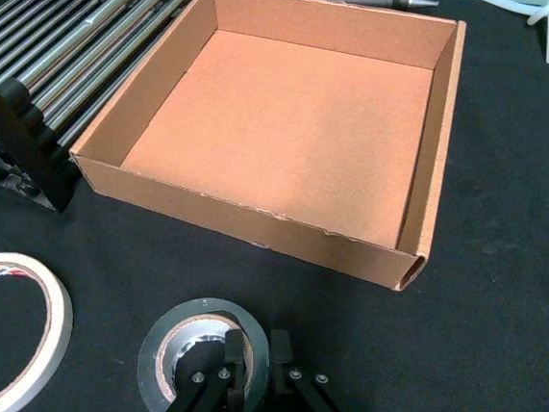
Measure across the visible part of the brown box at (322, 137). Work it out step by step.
Physical size ≈ 20.1 cm
Endpoints: (108, 101), (444, 158)
Apparent size = √((444 − 108)² + (158 − 101)²) = 341 px
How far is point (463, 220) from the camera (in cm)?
22.4
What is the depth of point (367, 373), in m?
0.182
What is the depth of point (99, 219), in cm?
24.0
